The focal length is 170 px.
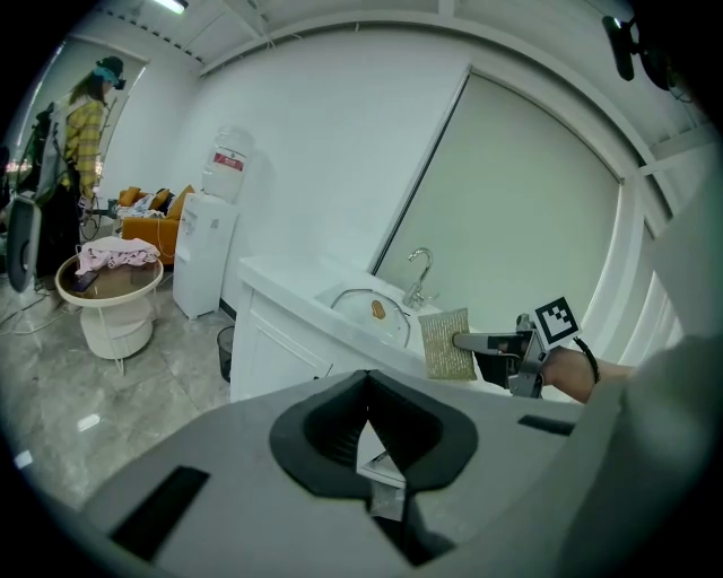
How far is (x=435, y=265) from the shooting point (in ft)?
2.958

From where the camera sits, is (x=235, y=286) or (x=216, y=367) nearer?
(x=216, y=367)

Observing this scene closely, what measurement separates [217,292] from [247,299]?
1028 millimetres

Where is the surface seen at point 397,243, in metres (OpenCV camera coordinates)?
(0.191, -0.250, 0.932)

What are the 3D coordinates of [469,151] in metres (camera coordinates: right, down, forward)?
(0.634, -0.813, 0.760)

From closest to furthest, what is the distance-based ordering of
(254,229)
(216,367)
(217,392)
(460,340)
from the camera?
(460,340) < (217,392) < (216,367) < (254,229)

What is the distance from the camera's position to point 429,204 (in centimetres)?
86.4

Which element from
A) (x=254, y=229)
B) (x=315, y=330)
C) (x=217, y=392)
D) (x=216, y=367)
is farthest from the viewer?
(x=254, y=229)

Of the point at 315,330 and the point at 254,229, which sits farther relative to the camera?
the point at 254,229

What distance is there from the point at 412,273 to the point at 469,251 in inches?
13.57

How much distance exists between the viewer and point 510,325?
0.838 m

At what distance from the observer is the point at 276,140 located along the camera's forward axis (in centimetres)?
85.9

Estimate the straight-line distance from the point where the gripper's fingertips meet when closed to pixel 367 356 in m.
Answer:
0.284

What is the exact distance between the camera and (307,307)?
0.364 meters

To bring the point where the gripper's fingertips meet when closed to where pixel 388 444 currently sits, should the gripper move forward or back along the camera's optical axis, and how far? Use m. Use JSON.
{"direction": "back", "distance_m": 0.027}

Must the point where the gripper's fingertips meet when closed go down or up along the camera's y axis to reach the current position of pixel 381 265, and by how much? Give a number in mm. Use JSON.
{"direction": "up", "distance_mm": 179}

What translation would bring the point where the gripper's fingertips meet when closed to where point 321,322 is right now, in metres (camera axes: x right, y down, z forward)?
(-0.099, 0.023, 0.253)

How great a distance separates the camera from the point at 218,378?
727 millimetres

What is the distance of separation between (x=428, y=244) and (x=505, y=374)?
0.796 metres

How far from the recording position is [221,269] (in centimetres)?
105.4

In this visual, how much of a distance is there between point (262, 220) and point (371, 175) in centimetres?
71.8

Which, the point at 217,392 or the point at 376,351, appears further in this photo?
the point at 217,392

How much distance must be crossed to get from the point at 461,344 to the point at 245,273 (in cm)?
50.1

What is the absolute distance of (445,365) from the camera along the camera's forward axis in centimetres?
26.3

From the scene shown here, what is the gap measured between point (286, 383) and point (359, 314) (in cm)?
39.3

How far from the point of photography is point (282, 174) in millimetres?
879

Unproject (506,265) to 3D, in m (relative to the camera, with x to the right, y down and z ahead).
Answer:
(0.823, -0.125, 0.807)
